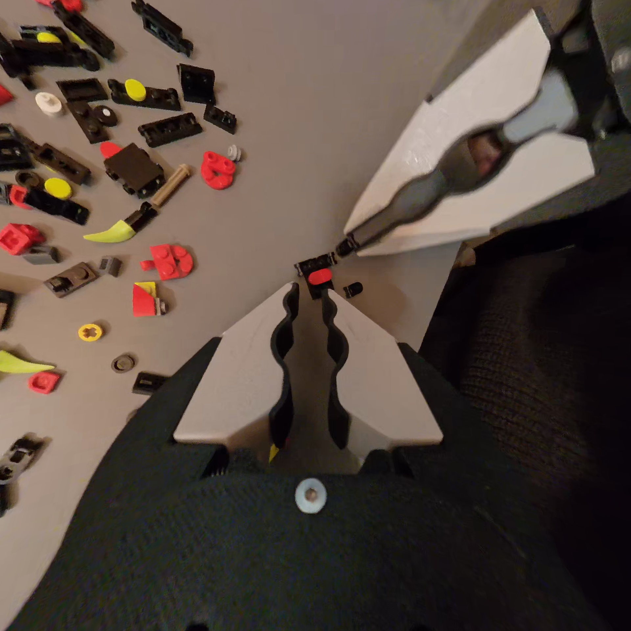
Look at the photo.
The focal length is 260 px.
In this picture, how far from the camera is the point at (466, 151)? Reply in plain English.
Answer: The point at (466, 151) sits about 23.8 centimeters away.
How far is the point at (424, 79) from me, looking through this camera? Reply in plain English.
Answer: It's roughly 22.6 centimeters from the lens.
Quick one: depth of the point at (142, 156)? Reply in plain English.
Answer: That's 12.0 centimeters.
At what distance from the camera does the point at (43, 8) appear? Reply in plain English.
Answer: The depth is 11.4 centimeters.
